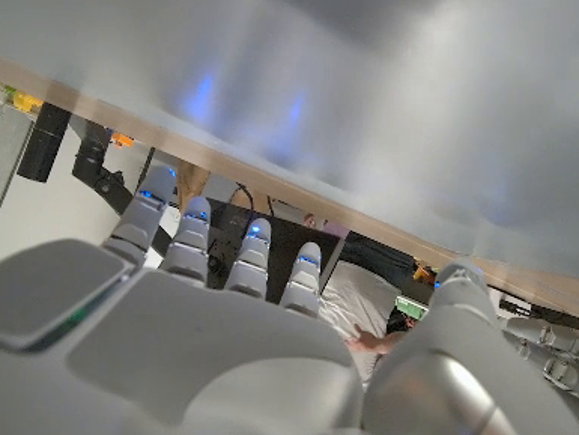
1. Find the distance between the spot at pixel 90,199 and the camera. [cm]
The spot at pixel 90,199 sits about 198.9 cm away.
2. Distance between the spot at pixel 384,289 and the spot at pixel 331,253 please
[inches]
Around 28.0 in, point to point.
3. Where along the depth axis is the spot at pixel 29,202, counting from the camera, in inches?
That's 73.7 in.
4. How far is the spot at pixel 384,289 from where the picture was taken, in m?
It's about 1.379 m away.
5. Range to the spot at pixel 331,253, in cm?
Looks like 76.7 cm.
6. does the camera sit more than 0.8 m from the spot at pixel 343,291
yes
